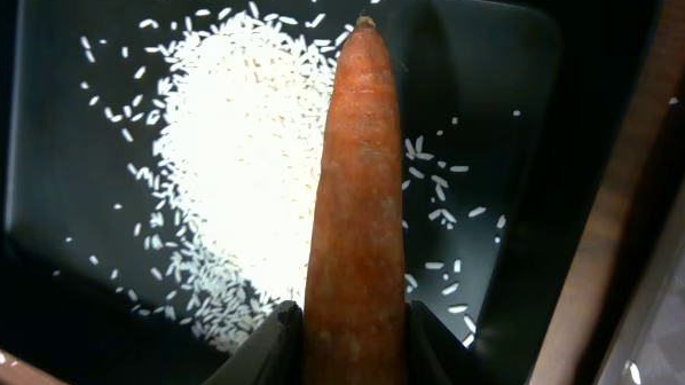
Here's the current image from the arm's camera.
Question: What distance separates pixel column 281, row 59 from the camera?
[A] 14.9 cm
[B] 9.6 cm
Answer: [A]

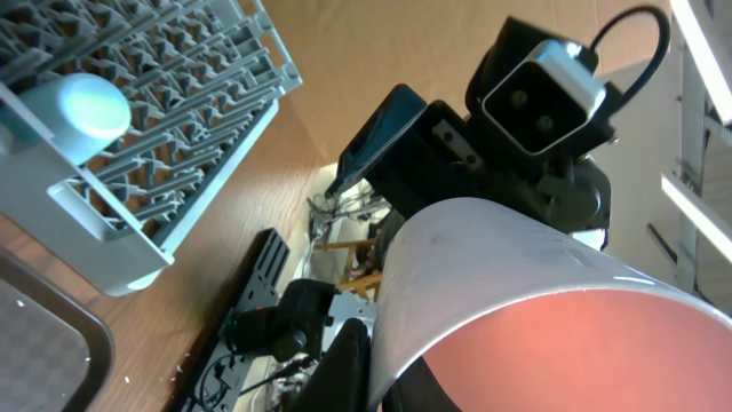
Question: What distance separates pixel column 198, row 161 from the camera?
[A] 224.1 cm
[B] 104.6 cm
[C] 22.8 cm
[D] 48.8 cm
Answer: [D]

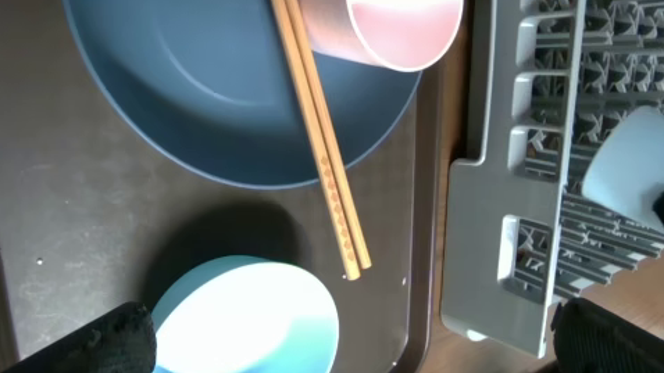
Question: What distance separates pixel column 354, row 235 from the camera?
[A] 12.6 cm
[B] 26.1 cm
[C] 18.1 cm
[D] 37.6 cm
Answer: [B]

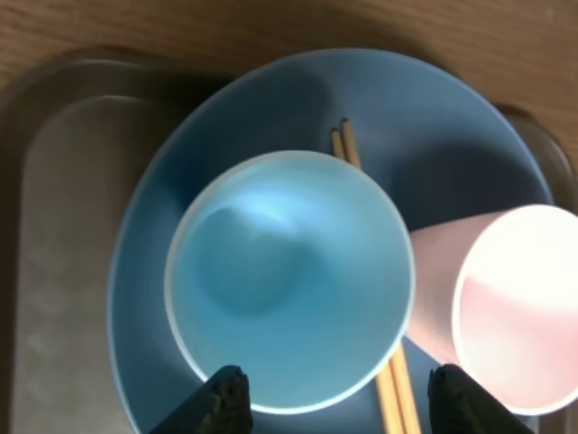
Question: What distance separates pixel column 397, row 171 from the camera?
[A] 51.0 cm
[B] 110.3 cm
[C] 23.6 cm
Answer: [C]

